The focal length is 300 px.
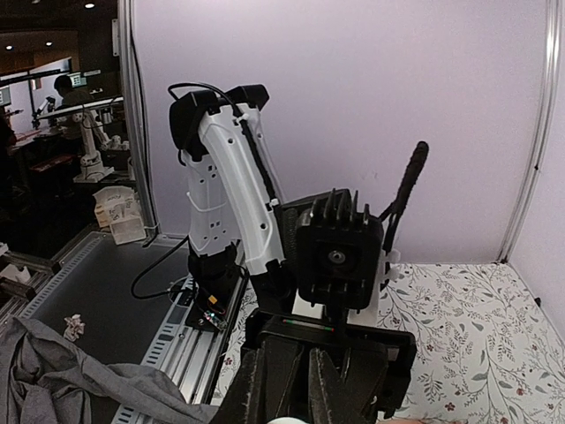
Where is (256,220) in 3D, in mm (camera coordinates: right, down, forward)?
(-27, 10, 296)

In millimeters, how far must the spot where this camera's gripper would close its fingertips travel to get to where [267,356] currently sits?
51

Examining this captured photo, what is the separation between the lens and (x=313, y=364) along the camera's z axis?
82 millimetres

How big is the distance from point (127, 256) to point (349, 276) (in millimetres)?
746

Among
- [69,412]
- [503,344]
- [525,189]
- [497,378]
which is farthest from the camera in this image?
[525,189]

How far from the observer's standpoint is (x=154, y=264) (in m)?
0.671

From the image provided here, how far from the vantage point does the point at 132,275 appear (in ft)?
2.146

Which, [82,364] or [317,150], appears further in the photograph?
[317,150]

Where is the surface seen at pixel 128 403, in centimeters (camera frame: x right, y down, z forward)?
(-21.8, 27.1, 32.5)

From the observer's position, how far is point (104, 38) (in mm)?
634

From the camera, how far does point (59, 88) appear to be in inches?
105.15

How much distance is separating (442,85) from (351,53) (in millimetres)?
215

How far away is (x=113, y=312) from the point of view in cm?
53.9

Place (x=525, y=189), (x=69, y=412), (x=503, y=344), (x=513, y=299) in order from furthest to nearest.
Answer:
1. (x=525, y=189)
2. (x=513, y=299)
3. (x=503, y=344)
4. (x=69, y=412)

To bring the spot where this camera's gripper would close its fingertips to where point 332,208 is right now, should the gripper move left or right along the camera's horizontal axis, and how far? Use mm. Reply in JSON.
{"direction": "right", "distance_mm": 18}

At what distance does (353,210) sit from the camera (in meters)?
0.117

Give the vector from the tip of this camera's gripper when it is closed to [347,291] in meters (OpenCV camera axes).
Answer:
(0.027, -0.016, 0.036)

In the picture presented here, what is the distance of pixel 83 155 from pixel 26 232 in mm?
1822

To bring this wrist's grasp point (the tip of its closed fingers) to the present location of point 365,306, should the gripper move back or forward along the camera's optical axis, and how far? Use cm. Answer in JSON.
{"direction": "forward", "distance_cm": 3.9}

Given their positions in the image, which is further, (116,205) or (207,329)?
(116,205)

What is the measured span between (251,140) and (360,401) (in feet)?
0.876

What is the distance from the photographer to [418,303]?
0.578m

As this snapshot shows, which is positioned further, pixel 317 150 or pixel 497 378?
pixel 317 150

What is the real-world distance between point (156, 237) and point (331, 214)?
2.549 ft

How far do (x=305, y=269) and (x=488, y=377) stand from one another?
0.514 meters

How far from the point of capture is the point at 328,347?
0.474 feet

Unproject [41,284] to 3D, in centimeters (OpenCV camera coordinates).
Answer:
(-62.1, 19.1, 58.5)
